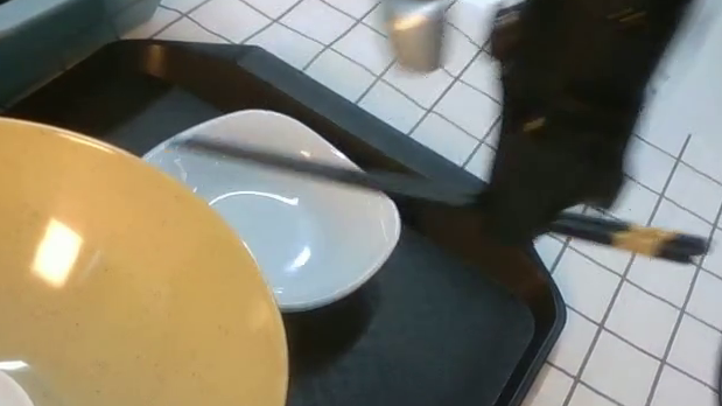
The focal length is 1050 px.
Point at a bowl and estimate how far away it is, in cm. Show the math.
Pixel: (316, 228)
Edges: (213, 119), (363, 284)
Apparent span = √((363 - 213)² + (284 - 119)²) = 223 px
Actual span ≈ 12.3 cm
Depth = focal length × actual span / apparent span = 1050 × 12.3 / 223 = 57.9 cm
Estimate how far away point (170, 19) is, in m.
0.684
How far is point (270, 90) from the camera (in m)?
0.613
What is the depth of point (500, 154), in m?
0.443
